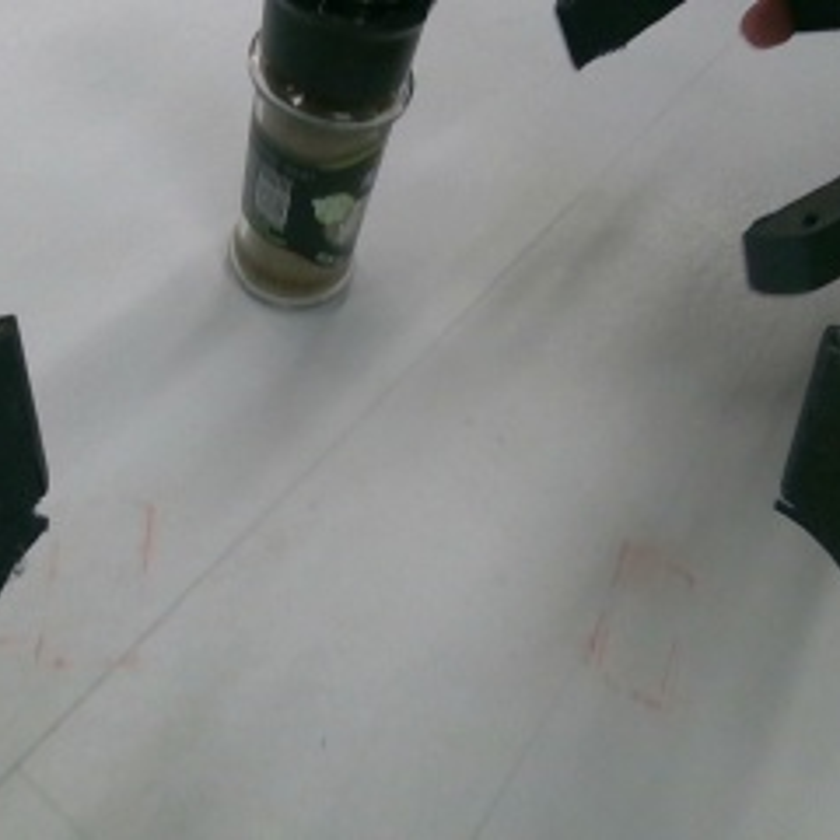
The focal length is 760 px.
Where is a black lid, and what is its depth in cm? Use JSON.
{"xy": [337, 43], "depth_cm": 16.5}
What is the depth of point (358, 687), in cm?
19.3
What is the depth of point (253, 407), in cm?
22.6
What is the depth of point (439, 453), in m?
0.232
